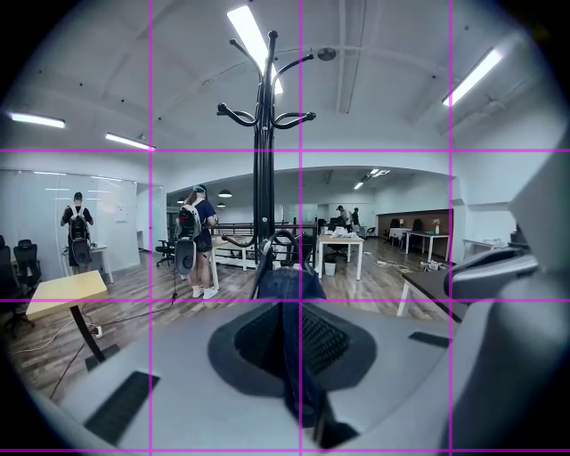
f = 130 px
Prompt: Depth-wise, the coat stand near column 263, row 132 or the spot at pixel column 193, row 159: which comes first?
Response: the coat stand near column 263, row 132

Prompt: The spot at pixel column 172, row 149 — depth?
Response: 9.4 feet

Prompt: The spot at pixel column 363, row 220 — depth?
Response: 15.1 feet

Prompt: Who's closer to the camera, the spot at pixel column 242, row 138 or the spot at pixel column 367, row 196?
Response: the spot at pixel column 242, row 138

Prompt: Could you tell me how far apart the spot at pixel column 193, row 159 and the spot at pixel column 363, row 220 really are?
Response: 18.8 feet

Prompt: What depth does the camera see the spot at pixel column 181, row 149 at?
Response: 9.4 feet

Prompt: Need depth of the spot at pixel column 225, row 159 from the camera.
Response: 9.0 feet

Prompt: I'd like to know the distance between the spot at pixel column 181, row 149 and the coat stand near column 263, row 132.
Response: 14.0 feet

